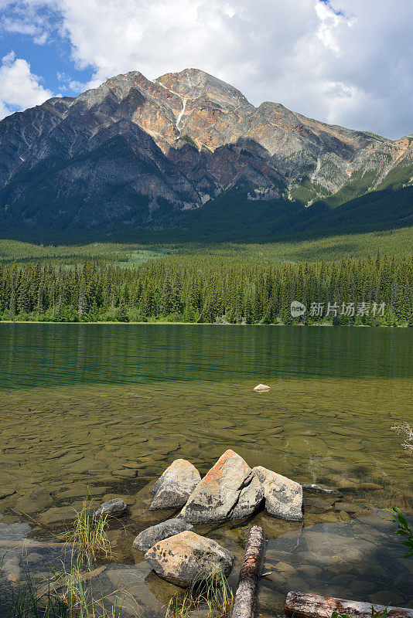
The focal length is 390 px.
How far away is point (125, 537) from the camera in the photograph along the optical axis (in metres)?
8.73

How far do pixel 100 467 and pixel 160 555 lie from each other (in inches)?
234

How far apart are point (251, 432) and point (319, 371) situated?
73.3 feet

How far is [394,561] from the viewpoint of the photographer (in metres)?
7.93

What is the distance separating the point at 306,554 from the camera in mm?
8195

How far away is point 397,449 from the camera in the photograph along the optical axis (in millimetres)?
15258

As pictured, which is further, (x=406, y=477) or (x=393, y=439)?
(x=393, y=439)

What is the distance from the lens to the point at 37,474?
12.1 metres

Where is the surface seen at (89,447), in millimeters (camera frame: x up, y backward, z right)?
(-5197, -14766, -4386)

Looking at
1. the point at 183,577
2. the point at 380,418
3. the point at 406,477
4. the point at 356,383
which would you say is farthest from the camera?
the point at 356,383

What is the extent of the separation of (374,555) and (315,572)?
1557 mm

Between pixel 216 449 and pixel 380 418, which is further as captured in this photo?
pixel 380 418

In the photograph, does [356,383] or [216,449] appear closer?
[216,449]

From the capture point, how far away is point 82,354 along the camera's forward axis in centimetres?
4838

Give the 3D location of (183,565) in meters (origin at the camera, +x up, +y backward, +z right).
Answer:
(-4.76, -7.30, -0.42)

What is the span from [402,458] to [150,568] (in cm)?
1057

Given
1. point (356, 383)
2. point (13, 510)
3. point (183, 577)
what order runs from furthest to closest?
point (356, 383), point (13, 510), point (183, 577)

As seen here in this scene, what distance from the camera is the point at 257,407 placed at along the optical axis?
2220 centimetres

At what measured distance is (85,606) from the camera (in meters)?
5.78

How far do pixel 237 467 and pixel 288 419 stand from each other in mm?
10012

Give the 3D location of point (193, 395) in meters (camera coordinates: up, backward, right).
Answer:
(-5.59, -25.33, -0.82)

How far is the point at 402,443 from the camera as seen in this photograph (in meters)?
16.0

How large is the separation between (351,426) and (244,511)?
10469 millimetres
